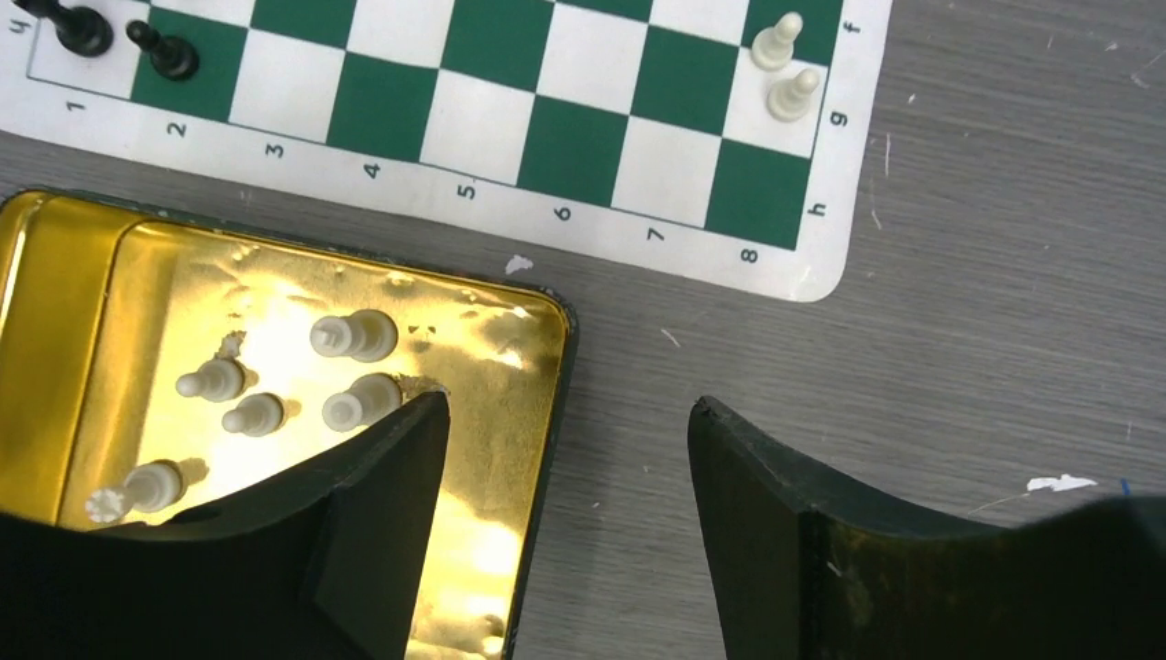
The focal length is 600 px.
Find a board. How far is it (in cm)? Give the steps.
Location: (545, 123)
Edge pixels: (88, 150), (864, 150)
Size in pixels = 864 - 88 = 776 px
True size ≈ 29.7 cm
Depth = focal length * true size / size in pixels = 600 * 29.7 / 776 = 23.0 cm
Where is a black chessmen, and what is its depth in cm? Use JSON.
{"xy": [172, 54], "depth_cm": 21.4}
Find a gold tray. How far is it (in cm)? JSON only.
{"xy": [139, 288], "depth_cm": 22.0}
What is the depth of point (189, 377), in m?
0.20
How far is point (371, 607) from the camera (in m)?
0.09
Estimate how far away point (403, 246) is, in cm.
22.6
